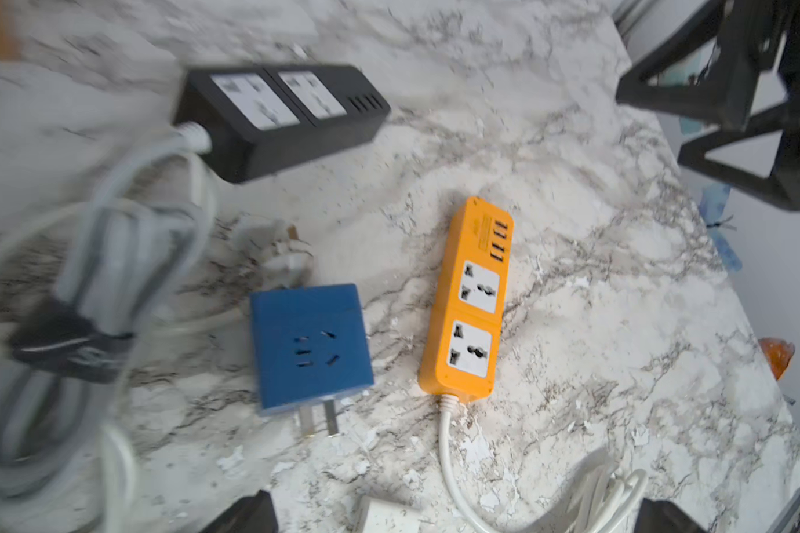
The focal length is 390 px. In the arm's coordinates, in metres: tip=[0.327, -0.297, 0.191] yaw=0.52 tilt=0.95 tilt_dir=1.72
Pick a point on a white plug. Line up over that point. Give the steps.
White plug: pixel (387, 529)
Going straight down, the gripper lands at: (319, 488)
Error right in the picture ≈ 0.038 m
Error up in the picture ≈ -0.022 m
Picture right, in the arm's axes = (cos(yaw), sin(yaw)) = (cos(0.52), sin(0.52)) = (0.868, 0.497)
Picture up, in the arm's axes = (-sin(yaw), cos(yaw)) = (-0.497, 0.868)
Move = error right × picture right + error up × picture up = 0.038 × (0.868, 0.497) + (-0.022) × (-0.497, 0.868) = (0.044, 0.000) m
Target = tip + move = (0.327, -0.297) + (0.044, 0.000) = (0.371, -0.297) m
Length of the move = √(0.044² + 0.000²) = 0.044 m
Lined up before moving (within 0.02 m)? 0.044 ≥ 0.02, so no
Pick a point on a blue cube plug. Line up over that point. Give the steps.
Blue cube plug: pixel (306, 322)
Going straight down, the gripper lands at: (319, 488)
Error right in the picture ≈ -0.028 m
Error up in the picture ≈ 0.082 m
Picture right, in the arm's axes = (cos(yaw), sin(yaw)) = (cos(0.52), sin(0.52)) = (0.868, 0.497)
Picture up, in the arm's axes = (-sin(yaw), cos(yaw)) = (-0.497, 0.868)
Move = error right × picture right + error up × picture up = -0.028 × (0.868, 0.497) + 0.082 × (-0.497, 0.868) = (-0.065, 0.057) m
Target = tip + move = (0.327, -0.297) + (-0.065, 0.057) = (0.262, -0.240) m
Length of the move = √((-0.065)² + 0.057²) = 0.086 m
Lined up before moving (within 0.02 m)? 0.086 ≥ 0.02, so no
